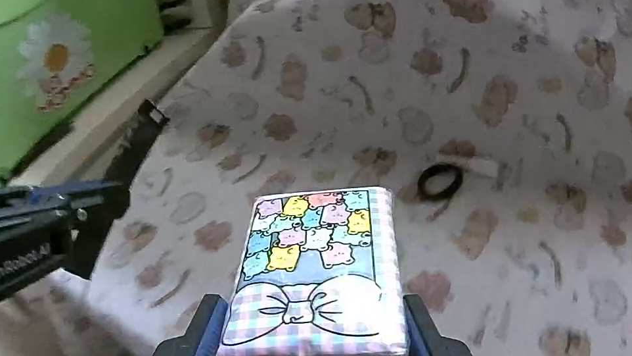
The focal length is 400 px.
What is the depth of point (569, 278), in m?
0.232
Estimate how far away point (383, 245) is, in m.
0.120
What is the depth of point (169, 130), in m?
0.418
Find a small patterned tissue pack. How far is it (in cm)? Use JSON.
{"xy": [318, 309], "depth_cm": 10.4}
